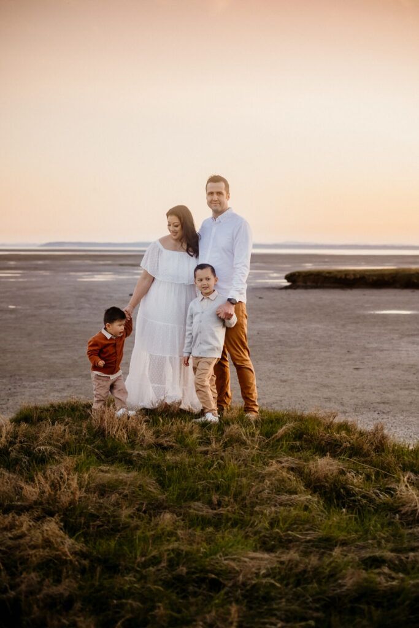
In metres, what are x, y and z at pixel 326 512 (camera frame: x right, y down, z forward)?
(0.72, 1.23, 3.84)

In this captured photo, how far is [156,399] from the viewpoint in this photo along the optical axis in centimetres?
609

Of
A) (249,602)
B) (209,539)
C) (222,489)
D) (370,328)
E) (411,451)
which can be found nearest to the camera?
(249,602)

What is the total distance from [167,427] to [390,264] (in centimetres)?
5821

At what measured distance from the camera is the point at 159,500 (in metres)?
3.89

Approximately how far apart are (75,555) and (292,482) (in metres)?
1.60

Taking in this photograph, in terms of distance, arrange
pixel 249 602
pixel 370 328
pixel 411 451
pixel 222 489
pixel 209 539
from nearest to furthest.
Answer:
pixel 249 602 < pixel 209 539 < pixel 222 489 < pixel 411 451 < pixel 370 328

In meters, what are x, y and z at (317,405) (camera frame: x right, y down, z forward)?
(1.19, 1.01, 6.83)

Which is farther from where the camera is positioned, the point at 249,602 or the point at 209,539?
the point at 209,539

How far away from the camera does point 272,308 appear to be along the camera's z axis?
17.7 meters

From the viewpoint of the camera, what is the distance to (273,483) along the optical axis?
4172 millimetres

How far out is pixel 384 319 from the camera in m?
15.2

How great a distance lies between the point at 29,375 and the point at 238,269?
13.1 ft

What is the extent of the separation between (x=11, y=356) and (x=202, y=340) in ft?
16.7

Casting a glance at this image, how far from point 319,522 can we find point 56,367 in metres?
6.06

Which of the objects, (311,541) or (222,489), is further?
(222,489)

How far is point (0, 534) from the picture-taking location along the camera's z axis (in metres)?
3.37

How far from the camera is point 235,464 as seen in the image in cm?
448

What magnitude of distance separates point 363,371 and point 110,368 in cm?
437

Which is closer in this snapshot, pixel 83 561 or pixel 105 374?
pixel 83 561

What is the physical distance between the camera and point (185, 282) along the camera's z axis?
6113 millimetres

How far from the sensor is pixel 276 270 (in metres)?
46.6

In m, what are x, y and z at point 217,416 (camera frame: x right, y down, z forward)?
(0.07, 0.95, 5.72)
